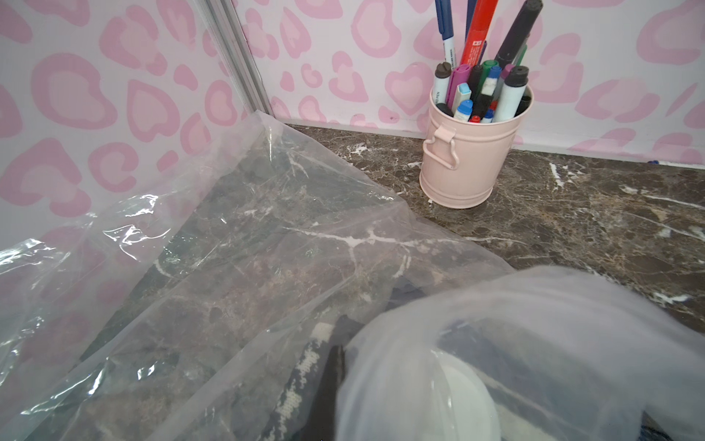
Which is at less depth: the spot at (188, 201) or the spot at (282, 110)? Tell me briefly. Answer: The nearer one is the spot at (188, 201).
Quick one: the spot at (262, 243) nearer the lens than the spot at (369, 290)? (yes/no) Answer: No.
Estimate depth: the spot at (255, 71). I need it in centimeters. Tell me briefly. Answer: It's 44.2 centimeters away.
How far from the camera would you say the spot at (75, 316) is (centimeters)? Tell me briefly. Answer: It's about 30.2 centimeters away.
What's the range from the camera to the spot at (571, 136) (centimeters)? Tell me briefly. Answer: Approximately 34.4 centimeters.
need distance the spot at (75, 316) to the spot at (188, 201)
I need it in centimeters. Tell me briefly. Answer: My estimate is 18.4 centimeters.
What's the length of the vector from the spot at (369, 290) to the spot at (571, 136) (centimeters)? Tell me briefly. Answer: Roughly 34.9 centimeters in a straight line.
